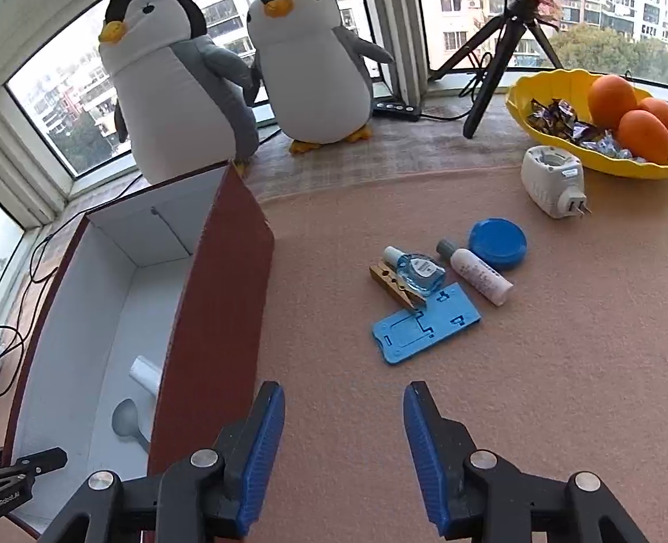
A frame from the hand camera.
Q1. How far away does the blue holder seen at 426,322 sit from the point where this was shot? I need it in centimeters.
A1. 25.8 cm

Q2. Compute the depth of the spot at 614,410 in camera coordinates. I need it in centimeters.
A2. 18.2 cm

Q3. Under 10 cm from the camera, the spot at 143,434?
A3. no

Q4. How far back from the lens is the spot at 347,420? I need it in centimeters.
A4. 23.5 cm

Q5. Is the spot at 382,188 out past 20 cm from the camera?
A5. yes

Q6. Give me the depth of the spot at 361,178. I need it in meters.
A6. 0.382 m

